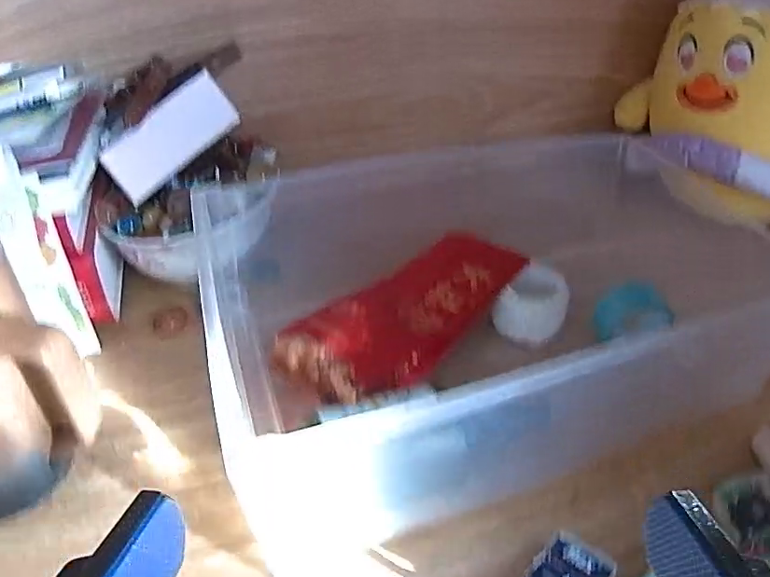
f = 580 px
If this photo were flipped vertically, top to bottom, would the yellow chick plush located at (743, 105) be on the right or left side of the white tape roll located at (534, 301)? Right
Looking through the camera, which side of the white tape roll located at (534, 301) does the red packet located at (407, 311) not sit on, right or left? Right
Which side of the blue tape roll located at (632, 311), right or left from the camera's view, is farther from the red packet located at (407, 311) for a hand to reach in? Right
